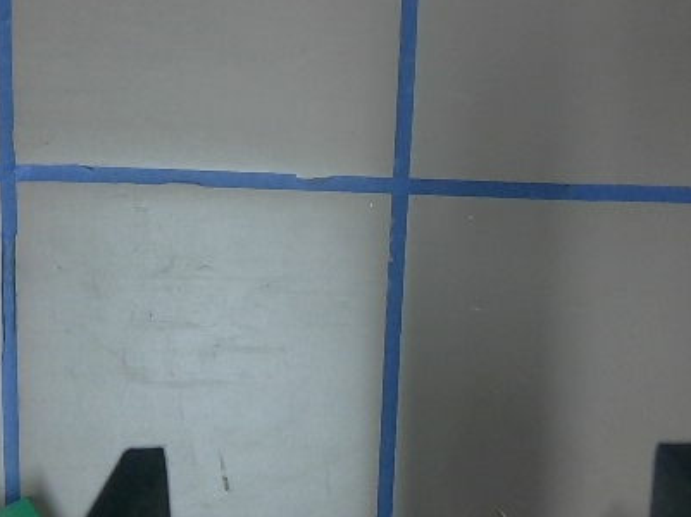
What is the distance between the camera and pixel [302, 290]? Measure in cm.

Around 49.6cm.

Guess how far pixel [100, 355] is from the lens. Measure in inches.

Looks like 19.9in.

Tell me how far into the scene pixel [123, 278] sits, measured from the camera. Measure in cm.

Looks like 49.8cm.

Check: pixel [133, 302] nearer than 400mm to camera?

No

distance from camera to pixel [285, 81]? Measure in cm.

47.9cm from the camera.

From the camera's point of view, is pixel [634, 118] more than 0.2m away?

Yes

